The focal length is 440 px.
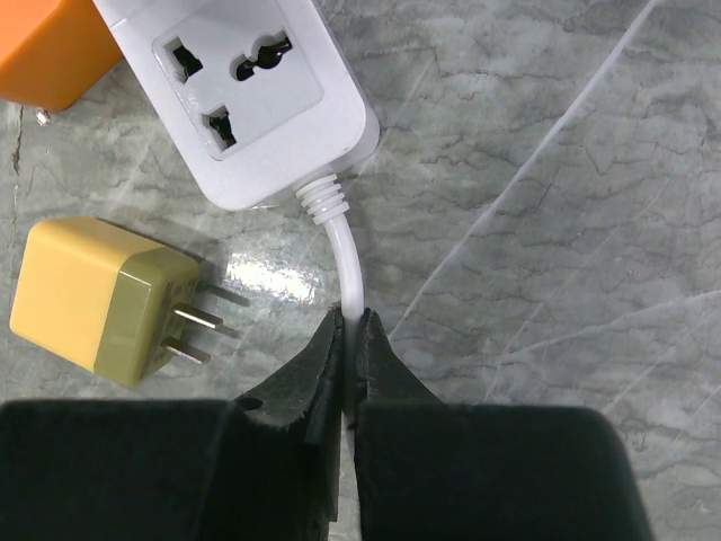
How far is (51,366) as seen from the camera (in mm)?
167

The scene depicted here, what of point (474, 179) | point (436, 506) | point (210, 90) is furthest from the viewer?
point (474, 179)

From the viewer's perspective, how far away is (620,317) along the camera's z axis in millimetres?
143

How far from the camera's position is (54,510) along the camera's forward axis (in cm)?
2.9

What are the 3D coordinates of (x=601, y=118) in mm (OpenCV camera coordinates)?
(70, -45, 132)

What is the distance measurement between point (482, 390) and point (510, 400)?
10 mm

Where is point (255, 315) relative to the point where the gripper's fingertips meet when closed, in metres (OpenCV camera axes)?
(-0.034, -0.002, 0.006)

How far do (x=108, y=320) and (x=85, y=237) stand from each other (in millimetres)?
26

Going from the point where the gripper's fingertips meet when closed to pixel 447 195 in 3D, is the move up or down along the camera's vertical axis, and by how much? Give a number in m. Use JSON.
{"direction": "up", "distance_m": 0.041}

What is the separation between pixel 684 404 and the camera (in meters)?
0.146

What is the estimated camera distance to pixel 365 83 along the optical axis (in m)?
0.136

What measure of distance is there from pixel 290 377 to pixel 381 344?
2.9cm

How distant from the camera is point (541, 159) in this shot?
0.446 ft

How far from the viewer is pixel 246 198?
0.116 meters

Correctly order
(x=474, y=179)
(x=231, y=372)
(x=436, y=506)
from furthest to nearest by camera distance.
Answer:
(x=231, y=372) > (x=474, y=179) > (x=436, y=506)

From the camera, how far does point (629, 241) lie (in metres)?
0.138

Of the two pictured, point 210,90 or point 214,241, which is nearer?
point 210,90

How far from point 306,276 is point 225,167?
0.049 m

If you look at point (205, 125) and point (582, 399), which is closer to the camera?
point (205, 125)

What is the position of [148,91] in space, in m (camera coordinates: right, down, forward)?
(-0.057, -0.045, 0.113)

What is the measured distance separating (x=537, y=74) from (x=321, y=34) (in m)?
0.067

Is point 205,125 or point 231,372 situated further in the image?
point 231,372

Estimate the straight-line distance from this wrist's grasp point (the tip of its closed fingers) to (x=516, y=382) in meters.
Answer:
0.059

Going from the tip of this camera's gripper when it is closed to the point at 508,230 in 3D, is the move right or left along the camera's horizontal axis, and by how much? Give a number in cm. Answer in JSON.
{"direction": "right", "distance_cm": 5.0}

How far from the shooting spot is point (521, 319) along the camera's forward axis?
146 mm

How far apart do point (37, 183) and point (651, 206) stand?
0.204 m

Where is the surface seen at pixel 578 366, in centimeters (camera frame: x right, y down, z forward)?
(7.0, 3.3, 14.7)
